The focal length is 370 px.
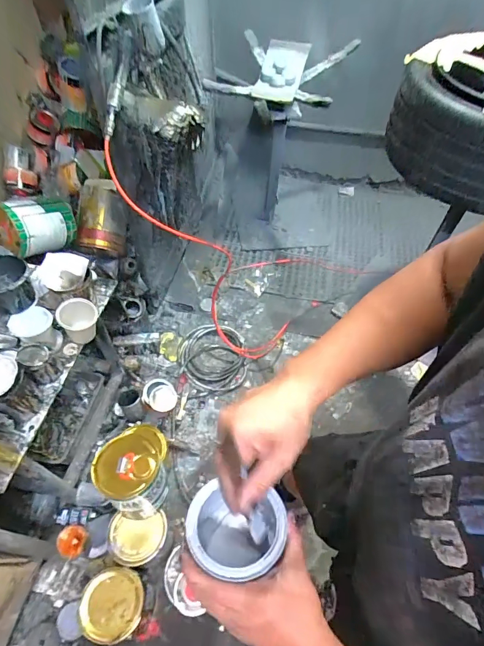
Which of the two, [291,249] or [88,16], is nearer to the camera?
[88,16]

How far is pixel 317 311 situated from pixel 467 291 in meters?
1.534

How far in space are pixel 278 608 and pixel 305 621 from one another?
0.028 m

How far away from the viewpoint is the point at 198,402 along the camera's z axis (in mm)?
1506

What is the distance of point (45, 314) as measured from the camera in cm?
91.6

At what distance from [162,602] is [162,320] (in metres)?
1.092

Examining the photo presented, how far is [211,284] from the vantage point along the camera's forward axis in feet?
6.370

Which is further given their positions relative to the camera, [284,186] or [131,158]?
[284,186]

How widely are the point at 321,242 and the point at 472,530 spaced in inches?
85.47

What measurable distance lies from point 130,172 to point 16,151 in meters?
0.471

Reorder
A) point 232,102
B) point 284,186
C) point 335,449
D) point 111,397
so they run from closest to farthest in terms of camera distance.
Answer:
point 335,449
point 111,397
point 232,102
point 284,186

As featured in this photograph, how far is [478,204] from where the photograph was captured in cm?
104.0

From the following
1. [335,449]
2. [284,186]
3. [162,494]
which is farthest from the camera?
[284,186]

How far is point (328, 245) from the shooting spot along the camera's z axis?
2269 millimetres

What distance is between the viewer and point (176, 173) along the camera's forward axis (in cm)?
118.7

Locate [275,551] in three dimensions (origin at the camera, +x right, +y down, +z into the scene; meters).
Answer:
(0.036, 0.244, 0.377)

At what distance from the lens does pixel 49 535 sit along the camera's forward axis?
4.019ft

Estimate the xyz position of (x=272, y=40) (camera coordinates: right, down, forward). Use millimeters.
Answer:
(130, -1204, 1628)

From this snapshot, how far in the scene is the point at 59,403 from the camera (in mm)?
1231

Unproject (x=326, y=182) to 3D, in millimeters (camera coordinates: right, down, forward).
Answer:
(570, -944, 2510)

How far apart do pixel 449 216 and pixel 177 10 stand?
1258 mm

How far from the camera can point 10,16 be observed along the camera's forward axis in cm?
123.8

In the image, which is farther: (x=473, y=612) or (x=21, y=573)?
(x=21, y=573)
